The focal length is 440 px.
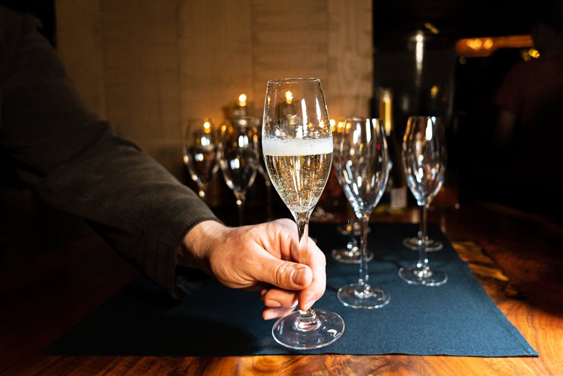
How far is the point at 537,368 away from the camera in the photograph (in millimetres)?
531

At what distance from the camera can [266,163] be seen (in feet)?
2.14

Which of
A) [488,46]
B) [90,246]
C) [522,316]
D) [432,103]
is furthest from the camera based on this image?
[488,46]

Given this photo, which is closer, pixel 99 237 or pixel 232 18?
pixel 99 237

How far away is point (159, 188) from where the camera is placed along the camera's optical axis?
0.80 meters

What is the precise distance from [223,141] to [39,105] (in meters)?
0.44

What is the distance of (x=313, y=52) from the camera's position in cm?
202

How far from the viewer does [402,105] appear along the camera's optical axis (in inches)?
76.9

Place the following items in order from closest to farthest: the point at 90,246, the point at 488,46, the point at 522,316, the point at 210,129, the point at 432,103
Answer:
the point at 522,316
the point at 90,246
the point at 210,129
the point at 432,103
the point at 488,46

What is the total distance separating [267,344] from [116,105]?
187 cm

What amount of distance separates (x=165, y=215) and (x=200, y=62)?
1.47m

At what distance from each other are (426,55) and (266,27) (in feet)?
2.45

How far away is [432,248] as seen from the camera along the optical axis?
106 cm

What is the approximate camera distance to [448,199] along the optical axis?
1528 millimetres

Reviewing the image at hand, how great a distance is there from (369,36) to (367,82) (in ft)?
0.66

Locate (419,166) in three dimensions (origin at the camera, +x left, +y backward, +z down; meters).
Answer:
(-0.30, -0.95, -0.05)

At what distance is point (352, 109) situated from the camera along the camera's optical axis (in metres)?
2.04

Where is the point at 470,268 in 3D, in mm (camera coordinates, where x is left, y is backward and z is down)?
(-396, -921, 167)

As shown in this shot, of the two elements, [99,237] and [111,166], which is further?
[99,237]

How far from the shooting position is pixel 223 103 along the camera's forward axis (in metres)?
2.08

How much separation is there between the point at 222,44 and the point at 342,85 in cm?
59

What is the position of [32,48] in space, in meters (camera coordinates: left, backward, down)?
(0.54, -0.96, -0.30)

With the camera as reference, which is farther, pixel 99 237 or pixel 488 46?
pixel 488 46
